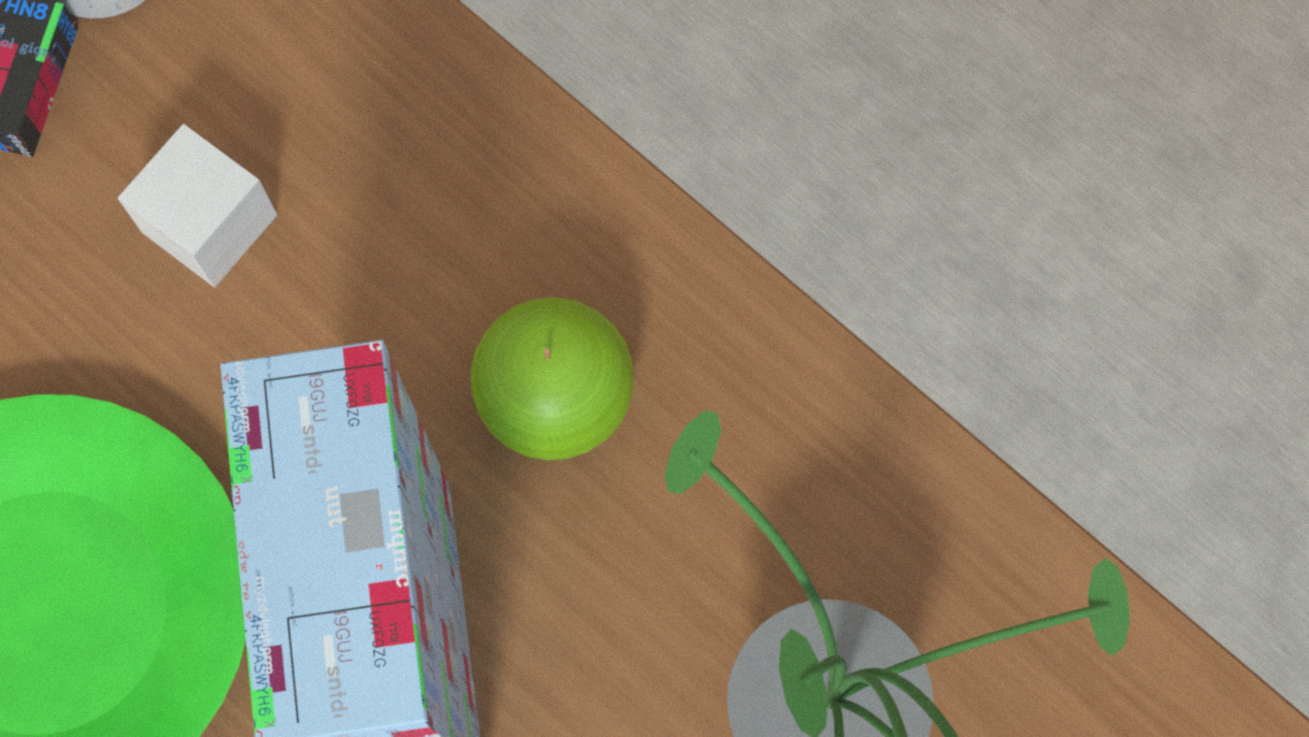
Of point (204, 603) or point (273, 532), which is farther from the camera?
point (204, 603)

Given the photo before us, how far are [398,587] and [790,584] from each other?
0.959 feet

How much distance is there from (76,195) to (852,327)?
0.885 m

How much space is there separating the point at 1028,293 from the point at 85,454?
101.3cm

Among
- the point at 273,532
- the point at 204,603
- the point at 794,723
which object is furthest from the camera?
the point at 204,603

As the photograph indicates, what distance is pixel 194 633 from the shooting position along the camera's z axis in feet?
3.327

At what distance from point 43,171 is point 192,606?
9.62 inches

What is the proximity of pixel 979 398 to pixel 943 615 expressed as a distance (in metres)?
0.816

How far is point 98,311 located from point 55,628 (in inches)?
6.31

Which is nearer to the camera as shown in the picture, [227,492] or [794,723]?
[794,723]

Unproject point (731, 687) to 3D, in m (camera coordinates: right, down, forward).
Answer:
(0.034, 0.139, 0.933)

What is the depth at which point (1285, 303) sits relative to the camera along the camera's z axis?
184.2 cm

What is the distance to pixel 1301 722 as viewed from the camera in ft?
3.301

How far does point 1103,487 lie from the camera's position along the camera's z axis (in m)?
1.798

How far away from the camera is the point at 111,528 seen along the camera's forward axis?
1.036 m

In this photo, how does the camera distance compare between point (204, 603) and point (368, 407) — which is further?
point (204, 603)

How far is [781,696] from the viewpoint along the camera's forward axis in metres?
0.932

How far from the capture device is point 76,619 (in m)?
1.023

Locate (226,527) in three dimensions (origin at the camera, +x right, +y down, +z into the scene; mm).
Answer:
(-204, 75, 1019)

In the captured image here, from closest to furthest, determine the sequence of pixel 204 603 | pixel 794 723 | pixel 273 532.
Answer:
pixel 273 532 → pixel 794 723 → pixel 204 603

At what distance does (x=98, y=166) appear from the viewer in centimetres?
109.4

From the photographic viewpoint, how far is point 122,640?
1.020 m

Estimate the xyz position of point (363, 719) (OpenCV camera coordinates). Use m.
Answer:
(-0.105, 0.126, 0.770)
